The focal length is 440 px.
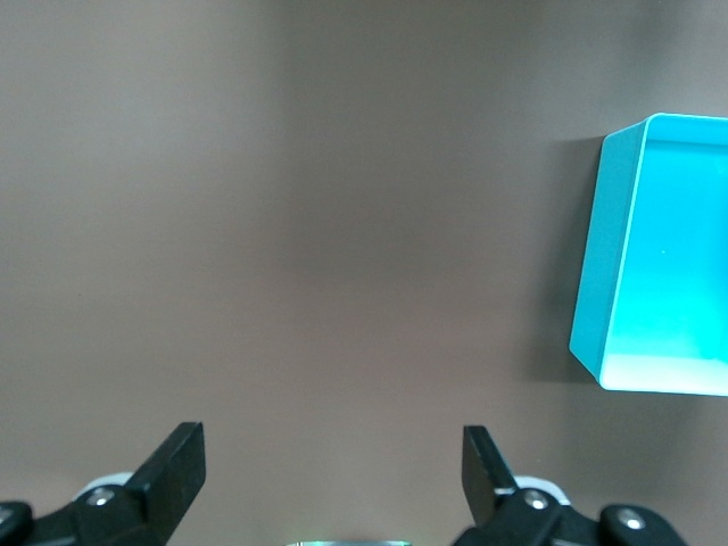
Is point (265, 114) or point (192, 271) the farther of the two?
point (192, 271)

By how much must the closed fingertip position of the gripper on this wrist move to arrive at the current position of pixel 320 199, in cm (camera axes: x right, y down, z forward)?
(-5.0, -15.8, 41.4)

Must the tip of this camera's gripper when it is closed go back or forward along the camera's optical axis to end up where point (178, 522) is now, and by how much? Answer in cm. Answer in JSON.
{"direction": "back", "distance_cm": 3.8}

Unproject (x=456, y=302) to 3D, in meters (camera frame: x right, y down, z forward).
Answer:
(0.124, 0.038, 0.610)

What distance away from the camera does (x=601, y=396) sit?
64.4 centimetres

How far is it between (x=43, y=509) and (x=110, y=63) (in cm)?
65.2

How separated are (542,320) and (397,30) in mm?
429

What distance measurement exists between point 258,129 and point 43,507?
651 millimetres

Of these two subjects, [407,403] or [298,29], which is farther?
[407,403]

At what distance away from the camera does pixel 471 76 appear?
55.2 cm

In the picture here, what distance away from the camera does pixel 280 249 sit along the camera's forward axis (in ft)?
1.936

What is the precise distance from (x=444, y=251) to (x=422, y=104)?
0.193 m

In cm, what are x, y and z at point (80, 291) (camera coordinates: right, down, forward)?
(-39.1, 2.3, 59.5)

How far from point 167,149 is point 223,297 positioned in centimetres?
20.5

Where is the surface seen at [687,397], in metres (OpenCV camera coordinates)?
(0.477, 0.183, 0.649)

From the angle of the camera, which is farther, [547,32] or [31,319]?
[31,319]

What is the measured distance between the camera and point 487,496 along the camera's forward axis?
0.391ft

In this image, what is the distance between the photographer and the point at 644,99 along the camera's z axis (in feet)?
1.844

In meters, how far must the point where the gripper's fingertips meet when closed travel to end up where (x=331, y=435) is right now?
0.515

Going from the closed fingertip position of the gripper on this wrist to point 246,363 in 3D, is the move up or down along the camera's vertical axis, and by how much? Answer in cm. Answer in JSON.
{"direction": "down", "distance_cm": 6.6}

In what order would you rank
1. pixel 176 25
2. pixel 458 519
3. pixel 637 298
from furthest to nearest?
1. pixel 458 519
2. pixel 637 298
3. pixel 176 25

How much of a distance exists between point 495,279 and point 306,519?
464 mm

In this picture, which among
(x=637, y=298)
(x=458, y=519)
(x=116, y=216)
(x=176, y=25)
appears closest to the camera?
(x=176, y=25)

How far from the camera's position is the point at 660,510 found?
684 mm

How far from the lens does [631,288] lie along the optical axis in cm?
61.5

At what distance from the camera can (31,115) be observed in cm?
54.9

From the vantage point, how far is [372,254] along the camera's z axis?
0.594 m
